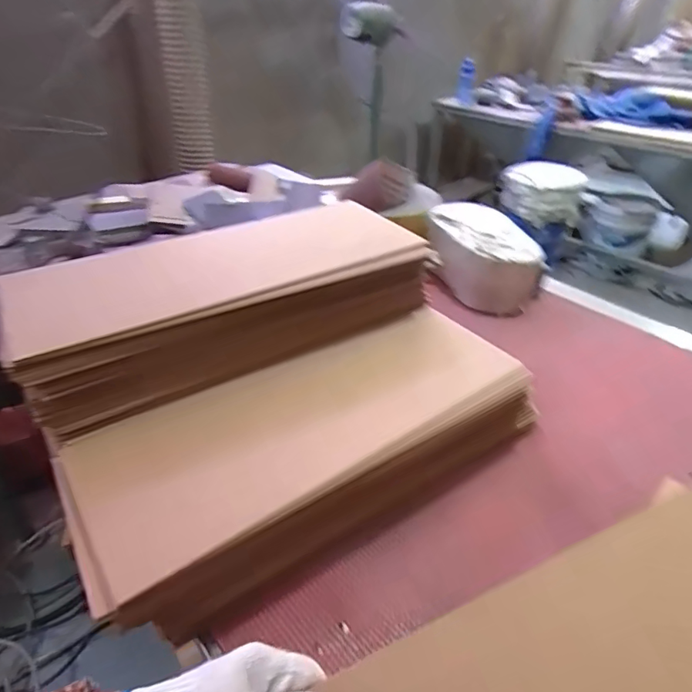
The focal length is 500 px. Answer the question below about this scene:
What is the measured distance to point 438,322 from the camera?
2.425 ft

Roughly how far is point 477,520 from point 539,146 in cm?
249.8

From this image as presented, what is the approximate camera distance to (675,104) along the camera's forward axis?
2204mm

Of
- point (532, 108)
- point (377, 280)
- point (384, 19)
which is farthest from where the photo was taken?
point (532, 108)

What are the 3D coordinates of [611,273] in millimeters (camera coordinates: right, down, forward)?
(1273, -349, 2389)

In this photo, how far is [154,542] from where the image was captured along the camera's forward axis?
0.520 metres

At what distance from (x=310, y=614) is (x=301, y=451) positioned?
0.164 metres

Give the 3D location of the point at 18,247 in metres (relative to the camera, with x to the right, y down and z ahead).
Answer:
(-0.698, -0.210, 1.064)

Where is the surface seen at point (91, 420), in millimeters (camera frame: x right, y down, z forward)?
(-274, 80, 537)

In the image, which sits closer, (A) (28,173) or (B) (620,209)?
(A) (28,173)

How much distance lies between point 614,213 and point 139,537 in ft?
7.762

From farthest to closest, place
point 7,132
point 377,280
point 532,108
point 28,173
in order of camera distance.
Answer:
1. point 532,108
2. point 28,173
3. point 7,132
4. point 377,280

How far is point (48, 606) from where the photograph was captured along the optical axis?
3.699 ft

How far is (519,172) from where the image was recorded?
213.1cm

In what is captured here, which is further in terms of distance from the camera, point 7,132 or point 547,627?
point 7,132

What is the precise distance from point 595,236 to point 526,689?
2.326 m

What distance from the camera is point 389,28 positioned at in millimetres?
1980

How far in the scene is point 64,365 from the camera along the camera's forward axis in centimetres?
49.7

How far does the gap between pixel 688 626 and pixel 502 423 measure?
0.918ft

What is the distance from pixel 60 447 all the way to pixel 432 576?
432 millimetres

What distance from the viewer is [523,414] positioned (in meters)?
0.675

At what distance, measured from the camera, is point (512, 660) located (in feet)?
1.253

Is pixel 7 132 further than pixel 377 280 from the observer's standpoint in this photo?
Yes
